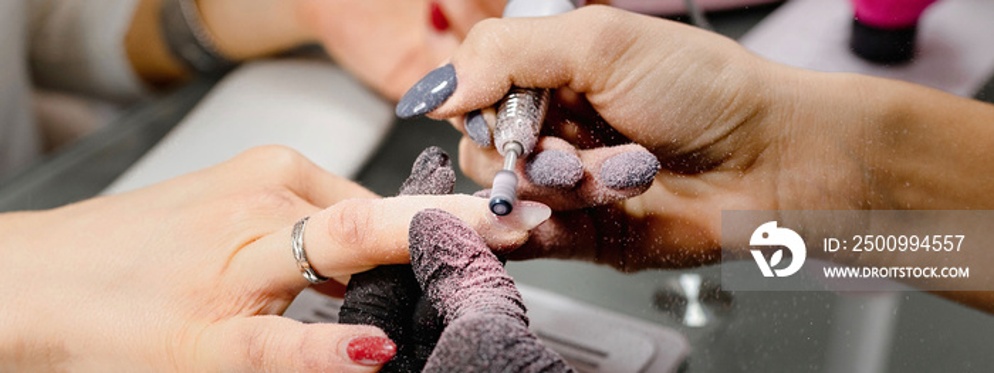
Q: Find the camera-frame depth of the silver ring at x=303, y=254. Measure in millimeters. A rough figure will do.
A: 301
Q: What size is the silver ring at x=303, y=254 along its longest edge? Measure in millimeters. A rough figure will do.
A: 18
